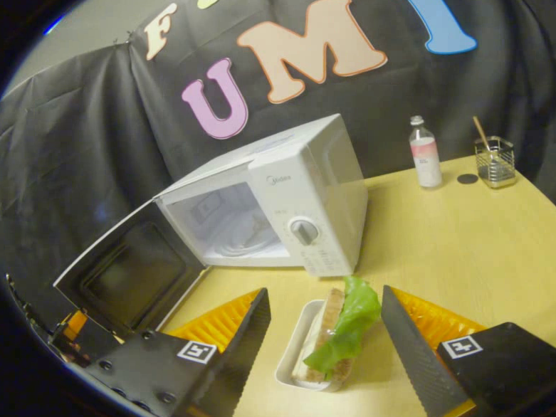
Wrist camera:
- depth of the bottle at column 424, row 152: 38.4 centimetres
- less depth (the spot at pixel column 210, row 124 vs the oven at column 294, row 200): the oven at column 294, row 200
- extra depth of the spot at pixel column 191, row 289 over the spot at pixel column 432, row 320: 43.5 centimetres
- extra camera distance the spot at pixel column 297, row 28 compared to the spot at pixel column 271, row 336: 13.2 centimetres
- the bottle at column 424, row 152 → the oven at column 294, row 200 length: 31.4 centimetres
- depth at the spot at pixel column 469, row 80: 31.8 centimetres
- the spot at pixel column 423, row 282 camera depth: 24.8 centimetres
